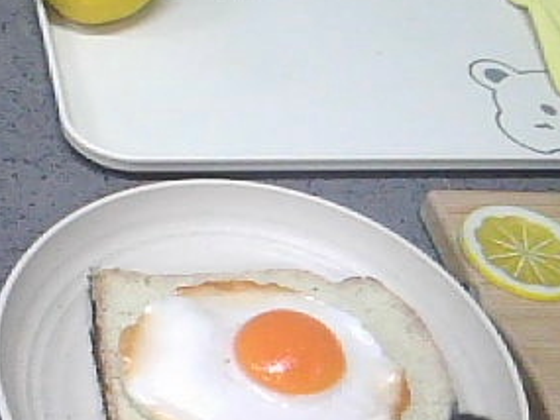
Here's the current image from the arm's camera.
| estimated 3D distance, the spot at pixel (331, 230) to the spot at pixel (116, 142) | 12 centimeters |
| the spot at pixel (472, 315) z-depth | 39 centimeters |
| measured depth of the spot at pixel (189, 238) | 41 centimeters |
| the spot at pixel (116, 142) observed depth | 47 centimeters |
